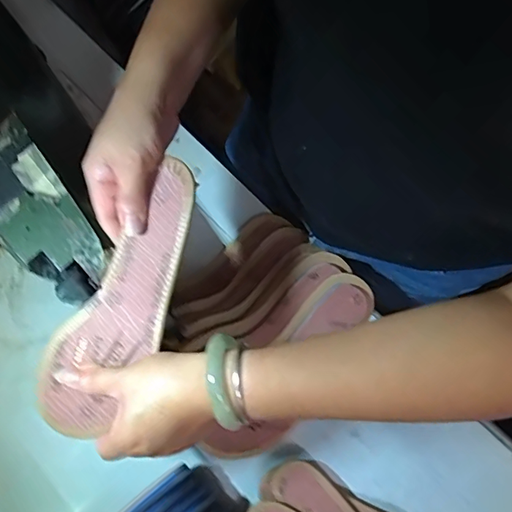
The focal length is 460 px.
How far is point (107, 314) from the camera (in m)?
0.37
